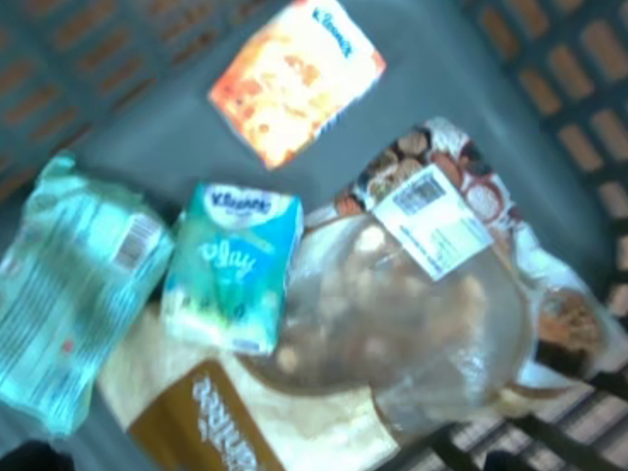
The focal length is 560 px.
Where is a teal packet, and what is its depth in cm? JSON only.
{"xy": [55, 308], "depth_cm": 26.5}
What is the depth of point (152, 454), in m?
0.278
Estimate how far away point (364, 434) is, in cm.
23.2
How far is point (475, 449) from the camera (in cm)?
26.3
